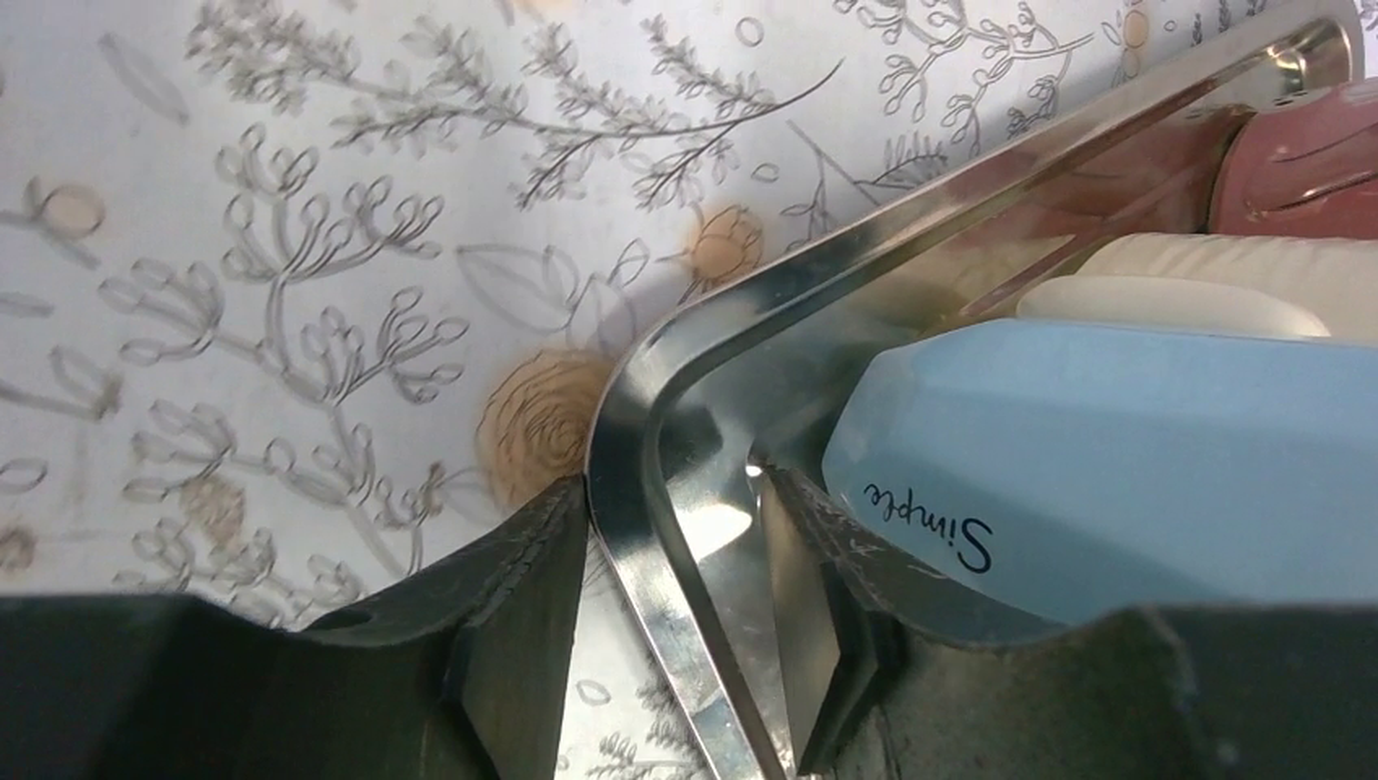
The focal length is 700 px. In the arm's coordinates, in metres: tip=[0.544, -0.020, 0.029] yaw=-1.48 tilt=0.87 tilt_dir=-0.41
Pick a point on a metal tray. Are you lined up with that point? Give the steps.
Metal tray: at (733, 382)
Going straight down, the gripper lands at: (658, 474)
Offset right in the image ≈ 0.021 m
Offset up in the image ≈ 0.019 m
Image right, in the arm's axes = (cos(yaw), sin(yaw)) = (cos(-1.48), sin(-1.48)) = (0.091, -0.996)
Image up, in the arm's axes = (-sin(yaw), cos(yaw)) = (0.996, 0.091)
Move = offset right · image right + offset up · image up = 0.021 · (0.091, -0.996) + 0.019 · (0.996, 0.091) = (0.021, -0.019) m
New position = tip + move = (0.544, -0.020) + (0.021, -0.019) = (0.565, -0.039) m
Distance to move = √(0.021² + (-0.019)²) = 0.028 m
Lined up (within 0.02 m)? 0.028 ≥ 0.02, so no
